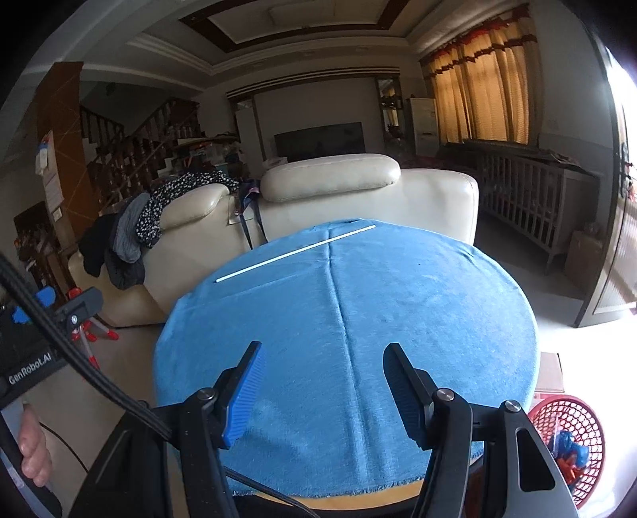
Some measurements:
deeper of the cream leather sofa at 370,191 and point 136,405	the cream leather sofa at 370,191
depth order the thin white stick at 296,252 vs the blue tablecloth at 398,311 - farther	the thin white stick
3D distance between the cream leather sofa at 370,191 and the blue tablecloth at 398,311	55.8 cm
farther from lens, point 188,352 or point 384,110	point 384,110
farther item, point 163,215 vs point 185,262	point 185,262
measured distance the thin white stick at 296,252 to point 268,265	9.9 cm
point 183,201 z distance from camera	88.8 cm
